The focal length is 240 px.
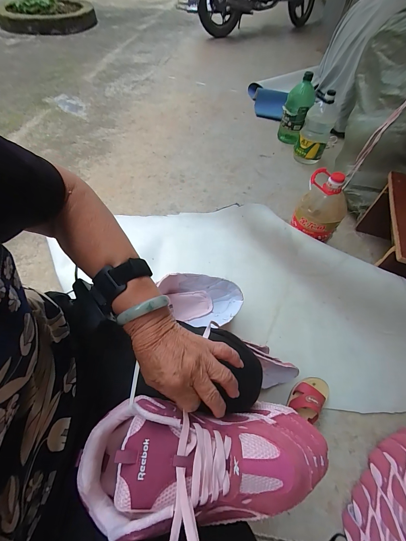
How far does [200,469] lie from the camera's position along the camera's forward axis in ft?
0.82

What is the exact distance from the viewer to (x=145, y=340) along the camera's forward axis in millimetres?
267

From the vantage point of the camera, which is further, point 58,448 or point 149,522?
point 58,448

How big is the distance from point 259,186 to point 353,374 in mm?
939

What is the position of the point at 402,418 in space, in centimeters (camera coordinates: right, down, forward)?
(56.5, 42.0, 67.6)

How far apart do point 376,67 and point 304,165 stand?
0.48 metres

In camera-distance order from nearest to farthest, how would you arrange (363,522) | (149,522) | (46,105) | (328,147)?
(149,522) < (363,522) < (328,147) < (46,105)

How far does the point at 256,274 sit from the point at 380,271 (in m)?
0.39

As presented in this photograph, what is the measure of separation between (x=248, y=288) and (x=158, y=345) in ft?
2.30

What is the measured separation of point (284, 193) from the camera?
123.9 cm

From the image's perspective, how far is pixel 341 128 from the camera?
63.01 inches

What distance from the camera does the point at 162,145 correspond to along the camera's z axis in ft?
4.88

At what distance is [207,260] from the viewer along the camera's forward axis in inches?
40.11

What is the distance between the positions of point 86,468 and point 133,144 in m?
1.60

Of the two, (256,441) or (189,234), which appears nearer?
(256,441)

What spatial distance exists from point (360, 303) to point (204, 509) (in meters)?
0.75

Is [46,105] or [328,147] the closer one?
[328,147]

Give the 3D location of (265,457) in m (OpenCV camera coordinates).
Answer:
(0.069, 0.206, 0.264)

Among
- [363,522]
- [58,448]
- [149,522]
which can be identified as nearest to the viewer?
[149,522]

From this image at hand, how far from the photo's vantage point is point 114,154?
1.39 metres

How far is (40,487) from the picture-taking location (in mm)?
230

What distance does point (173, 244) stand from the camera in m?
1.06

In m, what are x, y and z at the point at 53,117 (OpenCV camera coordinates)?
(-0.983, -1.007, 1.612)
